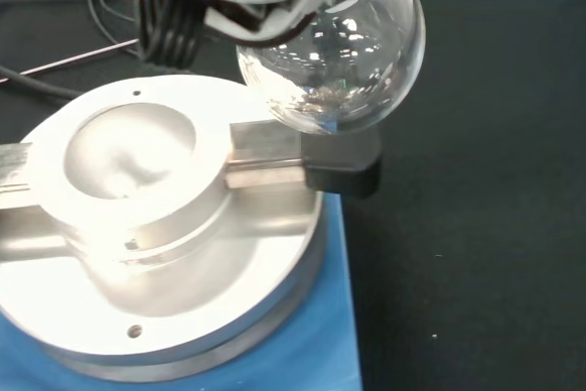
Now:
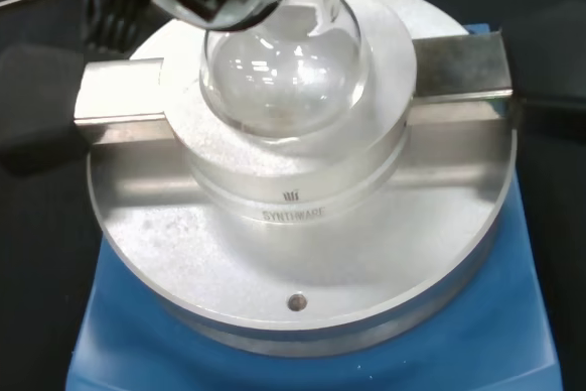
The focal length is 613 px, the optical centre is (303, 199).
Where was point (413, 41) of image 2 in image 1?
[231, 125]
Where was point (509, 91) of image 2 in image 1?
[300, 159]
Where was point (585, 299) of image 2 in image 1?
[422, 333]
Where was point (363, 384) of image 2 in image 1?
out of view
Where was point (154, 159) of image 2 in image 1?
[31, 222]
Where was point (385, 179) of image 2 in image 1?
[215, 231]
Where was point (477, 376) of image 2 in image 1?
[295, 388]
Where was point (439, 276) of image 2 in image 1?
[250, 304]
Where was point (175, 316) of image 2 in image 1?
[48, 354]
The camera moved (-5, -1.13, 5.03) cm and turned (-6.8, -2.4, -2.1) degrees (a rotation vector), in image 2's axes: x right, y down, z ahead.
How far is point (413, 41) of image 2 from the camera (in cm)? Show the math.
In image 1: (231, 125)
Lens distortion: small
Corrected for the turn = (231, 125) rotated by (6.8, 2.4, 2.1) degrees = (260, 48)
Parallax in x = 260 − 413 = -153 px
Pixels from centre = 260 − 303 = -43 px
Depth = (focal length × move right − pixels from centre × move ahead) / parallax = (613 × (-5) − (-43) × 5.03) / (-153) = (-3065 − (-216.29)) / (-153) = -2848.71 / (-153) = 18.6 cm
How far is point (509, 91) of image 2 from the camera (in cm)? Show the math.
In image 1: (300, 159)
Lens distortion: small
Corrected for the turn = (300, 159) rotated by (6.8, 2.4, 2.1) degrees = (329, 85)
Parallax in x = 329 − 509 = -180 px
Pixels from centre = 329 − 303 = 26 px
Depth = (focal length × move right − pixels from centre × move ahead) / parallax = (613 × (-5) − 26 × 5.03) / (-180) = (-3065 − 130.78) / (-180) = -3195.78 / (-180) = 17.8 cm
